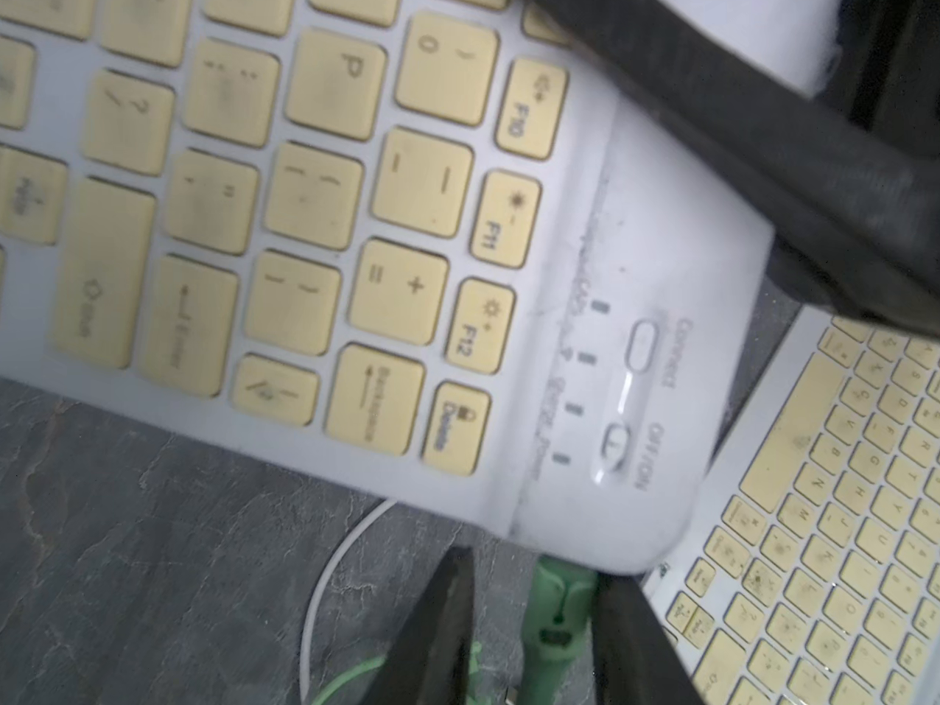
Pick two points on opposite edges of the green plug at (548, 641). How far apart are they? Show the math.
Actual span ≈ 1.0 cm
Endpoints: (521, 636), (582, 648)
Apparent span = √((582 - 521)² + (648 - 636)²) = 62 px
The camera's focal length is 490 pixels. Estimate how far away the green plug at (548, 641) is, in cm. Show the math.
Distance from the camera = focal length · actual span / apparent span = 490 · 1.0 / 62 = 7.9 cm
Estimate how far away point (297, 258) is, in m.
0.080
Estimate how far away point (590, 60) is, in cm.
7.4
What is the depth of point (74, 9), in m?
0.079
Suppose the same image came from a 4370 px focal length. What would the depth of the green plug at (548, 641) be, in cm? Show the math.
Distance from the camera = focal length · actual span / apparent span = 4370 · 1.0 / 62 = 70.5 cm
